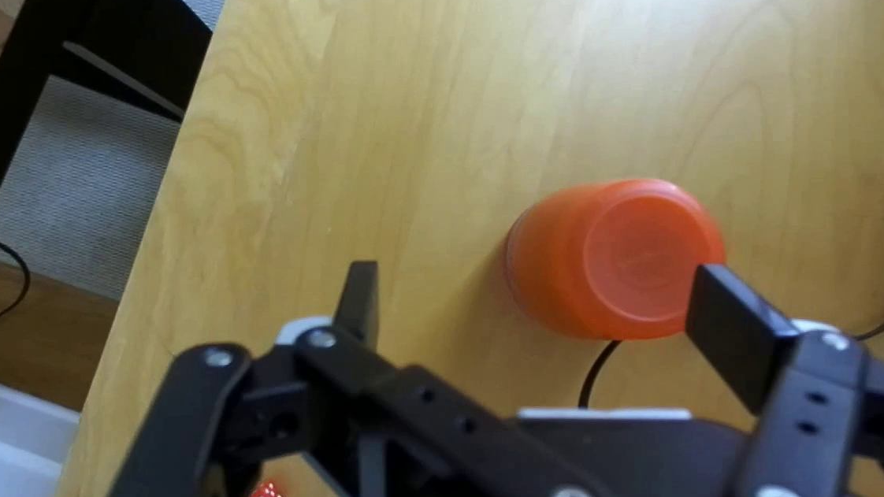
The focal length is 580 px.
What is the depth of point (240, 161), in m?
0.32
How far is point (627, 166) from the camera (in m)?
0.32
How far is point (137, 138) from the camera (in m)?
1.12
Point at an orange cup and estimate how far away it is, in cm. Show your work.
Pixel: (611, 243)
Edge pixels: (615, 181), (615, 339)
Span in pixels = 339 − 181 = 158 px
Actual span ≈ 5.4 cm
Depth = focal length × actual span / span in pixels = 580 × 5.4 / 158 = 19.8 cm
